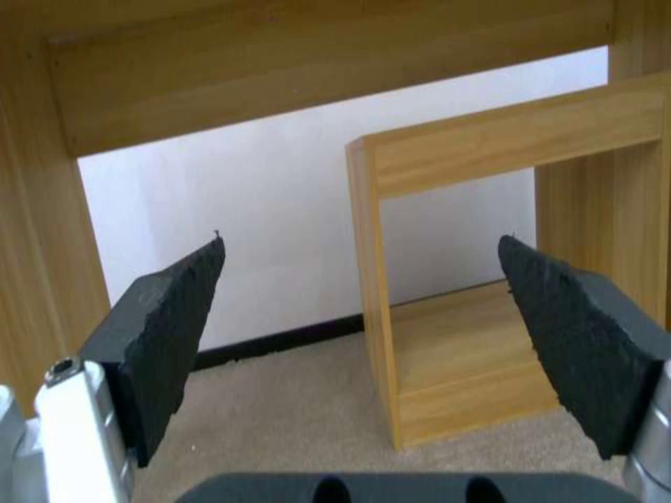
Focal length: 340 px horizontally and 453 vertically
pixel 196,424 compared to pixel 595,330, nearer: pixel 595,330
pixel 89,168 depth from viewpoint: 1.008 meters
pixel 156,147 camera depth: 1.011 meters
